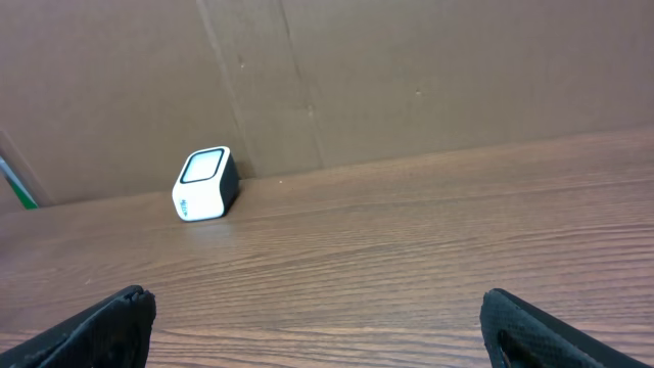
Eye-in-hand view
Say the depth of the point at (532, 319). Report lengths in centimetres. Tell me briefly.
Roughly 7.3 cm.
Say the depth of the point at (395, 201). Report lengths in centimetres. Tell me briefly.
Roughly 48.3 cm.
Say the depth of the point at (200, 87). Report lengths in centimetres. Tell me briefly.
Roughly 63.3 cm.
